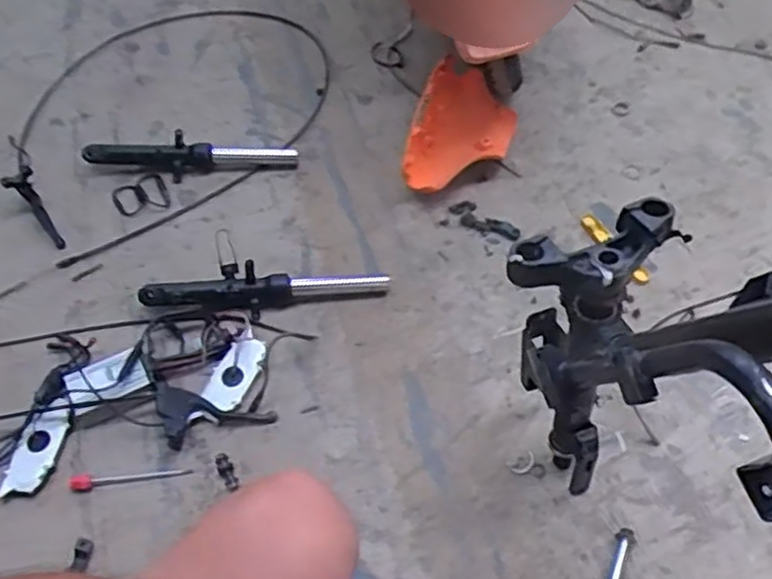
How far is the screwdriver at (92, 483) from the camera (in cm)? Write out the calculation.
Edge pixels: (69, 480), (193, 473)
True size across the line of sight ≈ 15.8 cm
Size in the image = √((193 − 69)² + (480 − 473)²) = 124 px
Focal length ≈ 730 px
Distance from the camera = focal length × true size ÷ size in the image = 730 × 15.8 ÷ 124 = 93.0 cm
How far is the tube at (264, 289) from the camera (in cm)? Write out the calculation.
Edge pixels: (142, 286), (388, 286)
True size across the line of sight ≈ 36.2 cm
Size in the image = 388 − 142 = 246 px
Distance from the camera = focal length × true size ÷ size in the image = 730 × 36.2 ÷ 246 = 107.4 cm
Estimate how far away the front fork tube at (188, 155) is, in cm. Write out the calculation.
Edge pixels: (81, 150), (297, 165)
True size across the line of sight ≈ 37.1 cm
Size in the image = √((297 − 81)² + (165 − 150)²) = 217 px
Distance from the camera = focal length × true size ÷ size in the image = 730 × 37.1 ÷ 217 = 124.8 cm
